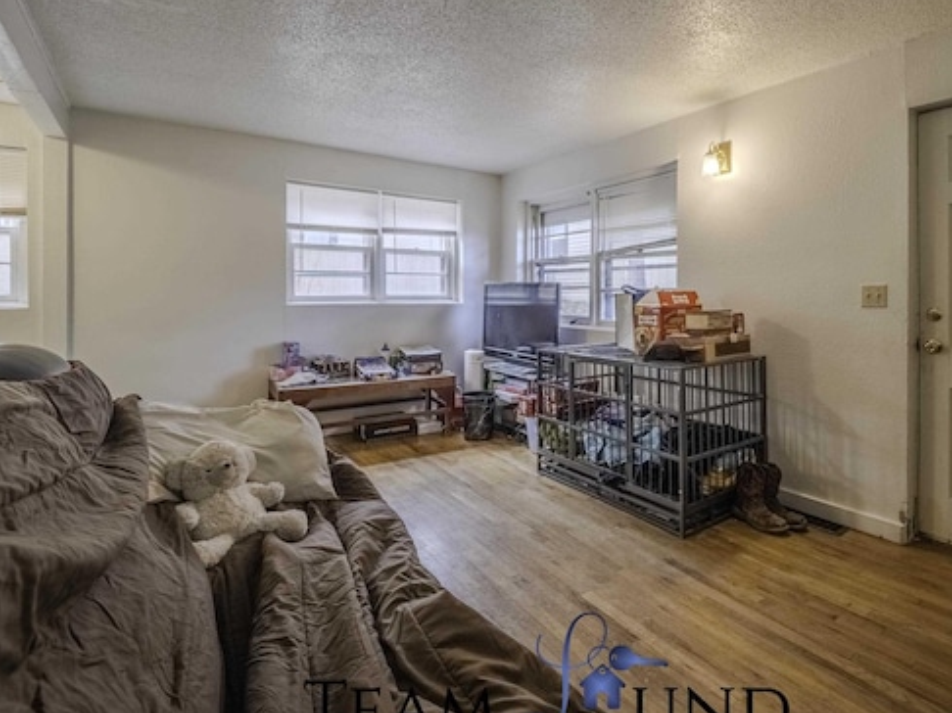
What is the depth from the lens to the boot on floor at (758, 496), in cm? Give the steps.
Opposite edges: (763, 462), (763, 532)
Real size across the view ≈ 36.0 cm
Size in pixels = 532 - 462 = 70 px
Focal length ≈ 520 px
Depth = focal length × real size / size in pixels = 520 × 36.0 / 70 = 267.4 cm
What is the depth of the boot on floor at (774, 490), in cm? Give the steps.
Opposite edges: (763, 463), (799, 531)
Real size across the view ≈ 40.3 cm
Size in pixels = √((799 - 763)² + (531 - 463)²) = 77 px
Depth = focal length × real size / size in pixels = 520 × 40.3 / 77 = 272.2 cm
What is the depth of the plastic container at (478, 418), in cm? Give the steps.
Opposite edges: (478, 391), (478, 440)
Real size across the view ≈ 40.4 cm
Size in pixels = 440 - 391 = 49 px
Depth = focal length × real size / size in pixels = 520 × 40.4 / 49 = 428.7 cm
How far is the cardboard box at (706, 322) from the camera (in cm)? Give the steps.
Opposite edges: (684, 321), (735, 321)
Real size across the view ≈ 26.9 cm
Size in pixels = 735 - 684 = 51 px
Depth = focal length × real size / size in pixels = 520 × 26.9 / 51 = 274.3 cm
